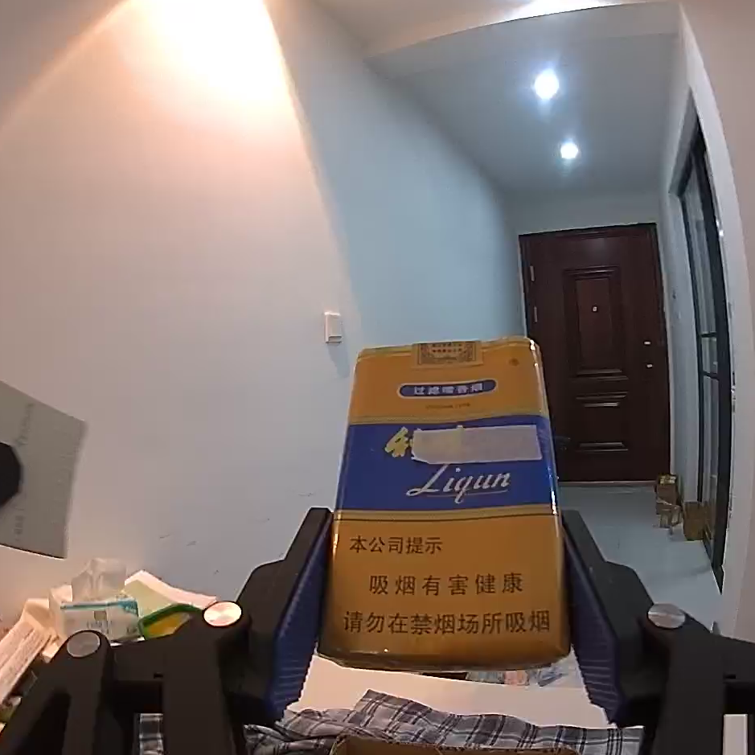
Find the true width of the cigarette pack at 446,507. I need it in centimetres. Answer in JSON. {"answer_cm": 5.0}
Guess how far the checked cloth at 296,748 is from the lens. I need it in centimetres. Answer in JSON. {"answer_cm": 41.7}
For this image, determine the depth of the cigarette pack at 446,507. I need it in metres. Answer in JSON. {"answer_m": 0.107}
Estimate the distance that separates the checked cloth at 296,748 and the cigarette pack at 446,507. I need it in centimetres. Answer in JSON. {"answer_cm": 50.0}
